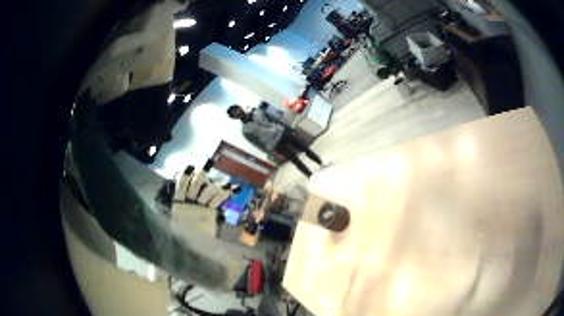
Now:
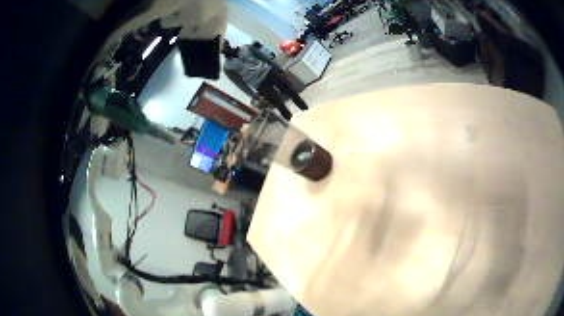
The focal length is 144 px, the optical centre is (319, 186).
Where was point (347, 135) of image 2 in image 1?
[358, 193]
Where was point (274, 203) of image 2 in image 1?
[306, 253]
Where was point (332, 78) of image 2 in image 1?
[336, 127]
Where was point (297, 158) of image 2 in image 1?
[322, 217]
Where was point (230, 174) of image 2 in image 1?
[258, 228]
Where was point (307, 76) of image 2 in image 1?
[314, 129]
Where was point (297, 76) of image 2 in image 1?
[306, 130]
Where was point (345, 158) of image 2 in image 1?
[360, 211]
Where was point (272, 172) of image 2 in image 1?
[300, 228]
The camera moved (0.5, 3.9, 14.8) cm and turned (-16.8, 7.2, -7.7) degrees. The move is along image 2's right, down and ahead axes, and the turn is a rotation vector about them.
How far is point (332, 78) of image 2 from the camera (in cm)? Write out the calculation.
In image 1: (336, 127)
Lens distortion: too large to triangulate
Estimated depth ≈ 204.6 cm
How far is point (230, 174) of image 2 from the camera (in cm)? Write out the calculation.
In image 1: (258, 228)
Lens distortion: too large to triangulate
Estimated depth ≈ 120.6 cm
